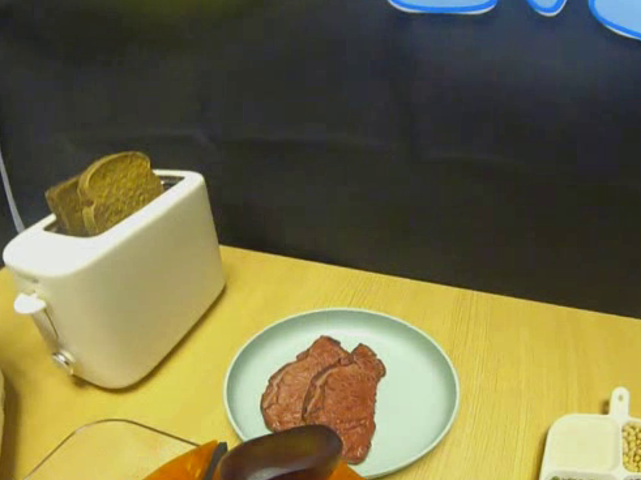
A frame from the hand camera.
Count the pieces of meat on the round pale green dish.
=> Two pieces.
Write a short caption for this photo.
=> A kitchen-style scene with food and a small appliance arranged on a wooden table against a dark backdrop.
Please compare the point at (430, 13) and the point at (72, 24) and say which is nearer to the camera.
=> point at (430, 13)
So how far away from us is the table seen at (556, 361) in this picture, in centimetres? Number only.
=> 35.6
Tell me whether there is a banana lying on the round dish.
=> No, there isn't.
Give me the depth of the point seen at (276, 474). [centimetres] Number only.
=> 7.9
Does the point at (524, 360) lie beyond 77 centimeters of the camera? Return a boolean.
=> false
